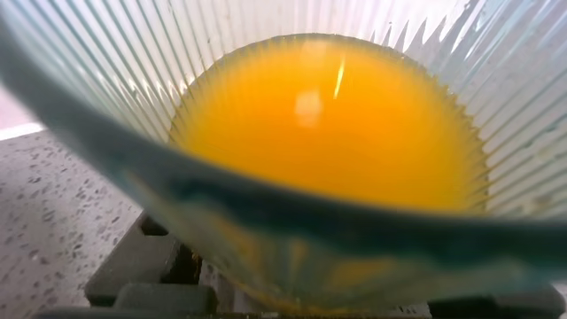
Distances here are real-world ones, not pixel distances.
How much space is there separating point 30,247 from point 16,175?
43 mm

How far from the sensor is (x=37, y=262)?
11.7 centimetres

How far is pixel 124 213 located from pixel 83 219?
0.059 feet

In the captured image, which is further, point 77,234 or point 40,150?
point 40,150

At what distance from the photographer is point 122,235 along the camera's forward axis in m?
0.124

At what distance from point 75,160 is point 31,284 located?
0.192ft

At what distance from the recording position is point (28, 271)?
4.55 inches

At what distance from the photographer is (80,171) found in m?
0.141

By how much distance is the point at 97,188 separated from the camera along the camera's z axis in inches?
5.35

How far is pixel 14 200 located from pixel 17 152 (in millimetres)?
30

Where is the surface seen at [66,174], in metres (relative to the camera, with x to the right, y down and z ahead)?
(-0.106, 0.006, 0.140)

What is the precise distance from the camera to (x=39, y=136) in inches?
6.03

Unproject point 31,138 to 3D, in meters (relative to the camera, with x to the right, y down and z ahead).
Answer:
(-0.134, -0.013, 0.152)

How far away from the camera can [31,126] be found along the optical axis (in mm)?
156

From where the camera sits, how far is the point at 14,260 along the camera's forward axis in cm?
11.8

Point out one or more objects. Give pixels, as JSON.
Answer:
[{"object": "ribbed cup wall", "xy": [105, 80]}]

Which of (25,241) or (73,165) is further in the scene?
(73,165)
